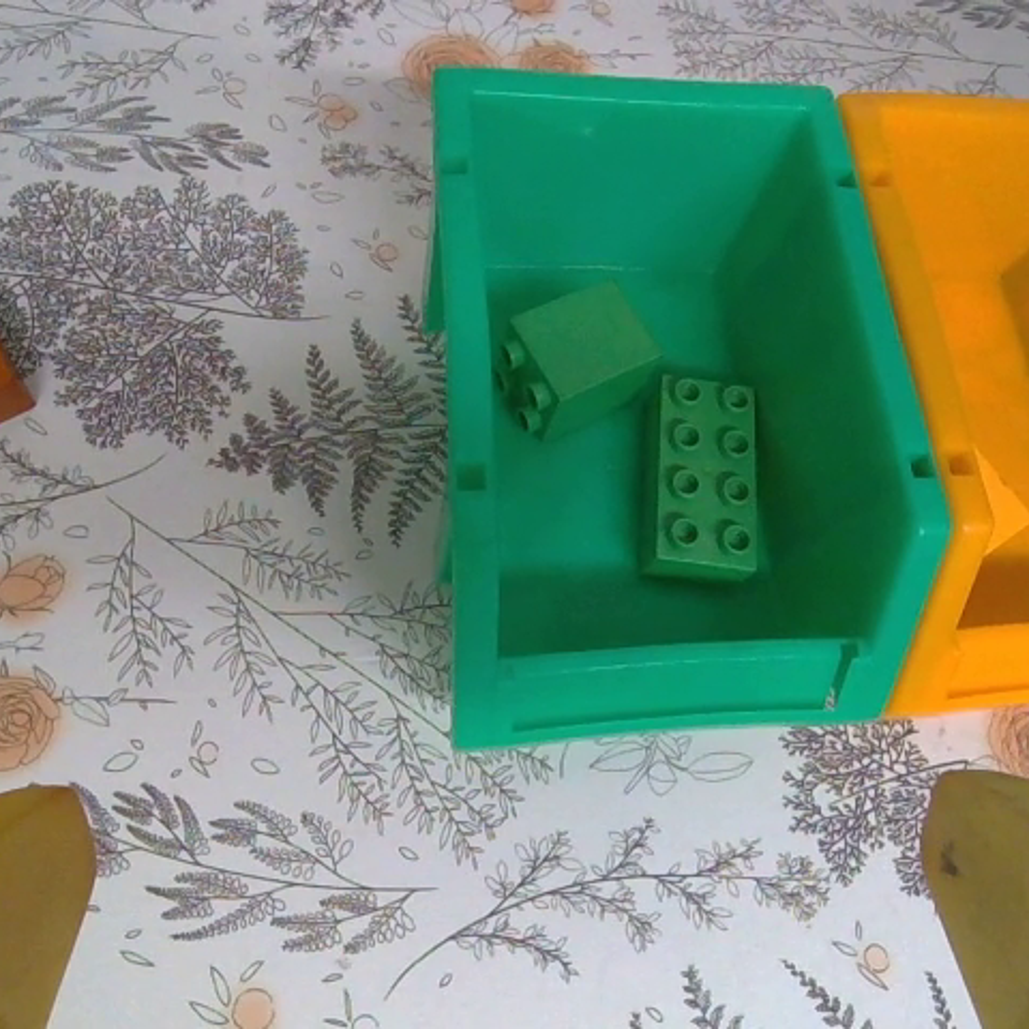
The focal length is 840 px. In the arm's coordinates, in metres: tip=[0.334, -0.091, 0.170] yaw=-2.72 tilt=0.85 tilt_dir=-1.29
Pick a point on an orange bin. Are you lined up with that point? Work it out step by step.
Orange bin: at (1019, 213)
Spot straight below the gripper: (421, 845)
Offset right in the image ≈ 0.201 m
Offset up in the image ≈ 0.201 m
Image right, in the arm's axes = (cos(yaw), sin(yaw)) = (cos(-2.72), sin(-2.72)) = (-0.912, -0.409)
Image up, in the arm's axes = (-sin(yaw), cos(yaw)) = (0.409, -0.912)
Move = offset right × image right + offset up × image up = 0.201 × (-0.912, -0.409) + 0.201 × (0.409, -0.912) = (-0.101, -0.266) m
New position = tip + move = (0.334, -0.091) + (-0.101, -0.266) = (0.233, -0.357) m
Distance to move = √((-0.101)² + (-0.266)²) = 0.285 m
Lined up (within 0.02 m)? 0.285 ≥ 0.02, so no
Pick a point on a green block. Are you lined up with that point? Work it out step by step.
Green block: at (699, 476)
Spot straight below the gripper: (421, 845)
Offset right in the image ≈ 0.084 m
Offset up in the image ≈ 0.106 m
Image right, in the arm's axes = (cos(yaw), sin(yaw)) = (cos(-2.72), sin(-2.72)) = (-0.912, -0.409)
Image up, in the arm's axes = (-sin(yaw), cos(yaw)) = (0.409, -0.912)
Move = offset right × image right + offset up × image up = 0.084 × (-0.912, -0.409) + 0.106 × (0.409, -0.912) = (-0.033, -0.131) m
New position = tip + move = (0.334, -0.091) + (-0.033, -0.131) = (0.301, -0.222) m
Distance to move = √((-0.033)² + (-0.131)²) = 0.135 m
Lined up (within 0.02 m)? 0.135 ≥ 0.02, so no
